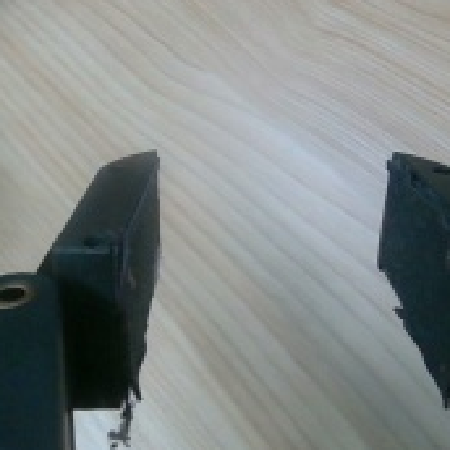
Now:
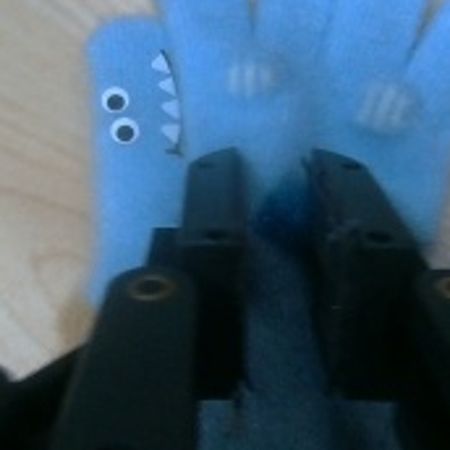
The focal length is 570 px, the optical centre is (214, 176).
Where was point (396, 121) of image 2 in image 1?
out of view
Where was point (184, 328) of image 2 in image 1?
on the gripper
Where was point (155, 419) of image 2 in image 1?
on the gripper
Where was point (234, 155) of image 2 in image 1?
moved
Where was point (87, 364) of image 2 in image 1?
on the gripper
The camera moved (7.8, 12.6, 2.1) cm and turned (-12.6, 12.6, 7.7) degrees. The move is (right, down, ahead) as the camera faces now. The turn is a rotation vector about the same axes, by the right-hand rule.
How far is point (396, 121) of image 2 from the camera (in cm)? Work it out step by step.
Match in image 1: out of view, so can't triangulate
Depth by eye: about 9.9 cm
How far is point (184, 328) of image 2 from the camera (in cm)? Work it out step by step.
Match in image 1: it moves with the camera, so can't triangulate
Depth by eye: about 6.5 cm
